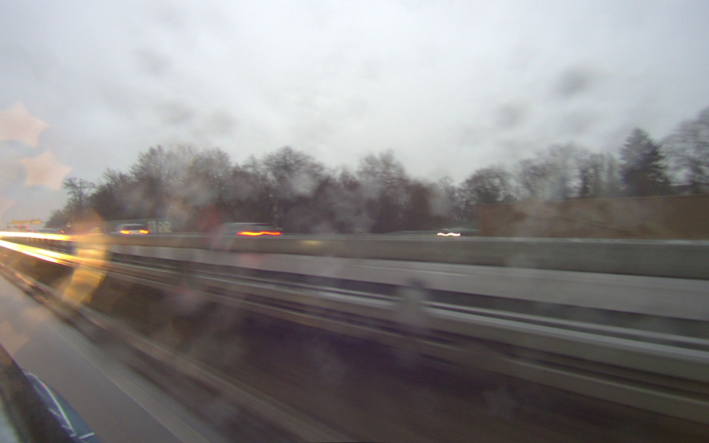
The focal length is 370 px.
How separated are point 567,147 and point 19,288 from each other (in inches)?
2775

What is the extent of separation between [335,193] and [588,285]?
47141mm

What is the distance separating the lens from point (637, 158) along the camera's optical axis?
230ft

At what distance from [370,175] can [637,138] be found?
5289 cm

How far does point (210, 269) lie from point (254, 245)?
19.2 ft

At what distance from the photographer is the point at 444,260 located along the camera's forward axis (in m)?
2.73

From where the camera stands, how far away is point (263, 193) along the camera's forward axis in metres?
57.2

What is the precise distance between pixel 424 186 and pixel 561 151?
27.4 metres

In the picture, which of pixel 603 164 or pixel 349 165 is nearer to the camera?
pixel 349 165

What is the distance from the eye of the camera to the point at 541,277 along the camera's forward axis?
2.23 metres

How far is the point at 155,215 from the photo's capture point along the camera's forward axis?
54198mm

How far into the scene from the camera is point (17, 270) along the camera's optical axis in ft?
42.0

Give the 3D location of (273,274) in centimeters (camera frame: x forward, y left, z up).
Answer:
(1009, 206, -144)

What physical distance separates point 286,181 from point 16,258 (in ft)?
106

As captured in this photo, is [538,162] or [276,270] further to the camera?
[538,162]

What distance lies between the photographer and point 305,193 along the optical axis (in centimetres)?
5572

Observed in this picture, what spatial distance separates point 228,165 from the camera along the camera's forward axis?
59759mm

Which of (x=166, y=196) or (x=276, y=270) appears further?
(x=166, y=196)

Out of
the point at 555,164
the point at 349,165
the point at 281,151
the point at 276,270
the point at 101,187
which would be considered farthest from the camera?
the point at 101,187

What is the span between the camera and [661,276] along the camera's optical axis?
189 centimetres

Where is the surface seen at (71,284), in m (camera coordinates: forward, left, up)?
(9.50, 7.15, -1.60)

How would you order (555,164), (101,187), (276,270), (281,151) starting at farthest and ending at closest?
(101,187) > (555,164) > (281,151) > (276,270)

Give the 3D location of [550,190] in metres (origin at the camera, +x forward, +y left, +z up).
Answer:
(64.43, -35.12, 5.10)
